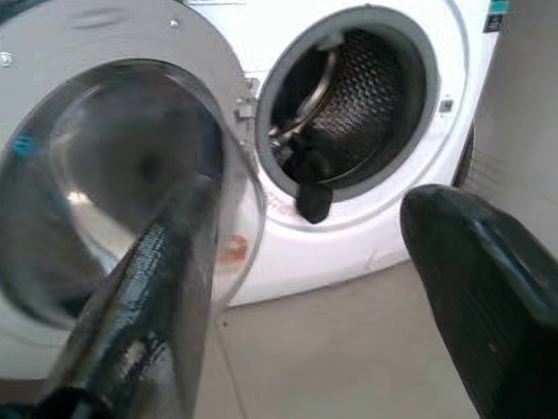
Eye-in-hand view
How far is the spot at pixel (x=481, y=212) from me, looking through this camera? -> Depth: 3.0 in.
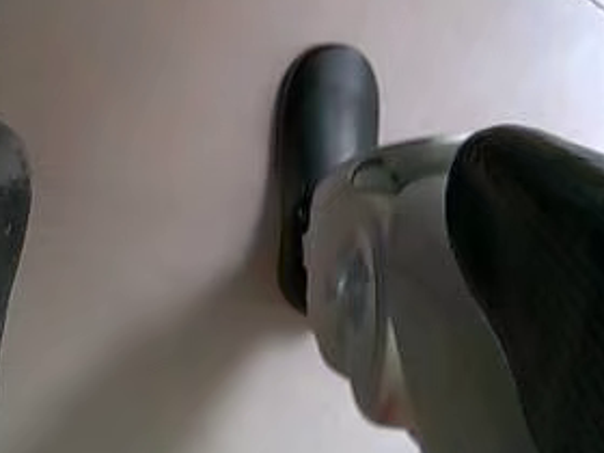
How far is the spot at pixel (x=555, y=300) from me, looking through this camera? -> Depth: 3.3 in.
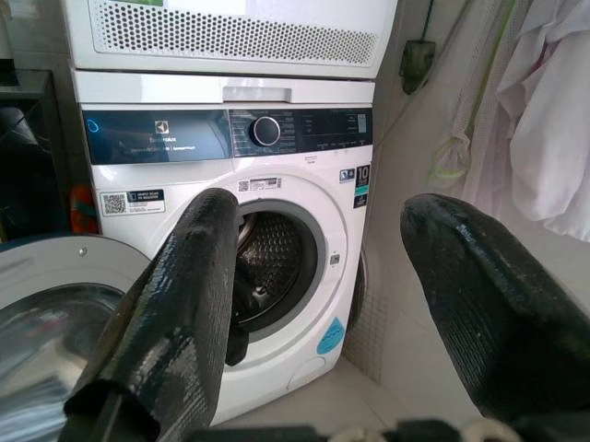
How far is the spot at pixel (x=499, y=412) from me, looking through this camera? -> Depth: 2.5 in.
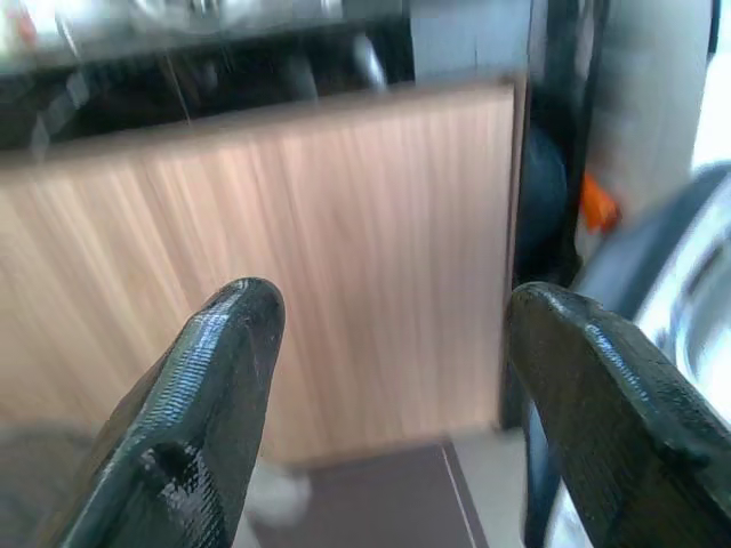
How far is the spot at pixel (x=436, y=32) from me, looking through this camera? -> Depth: 20.2 in.
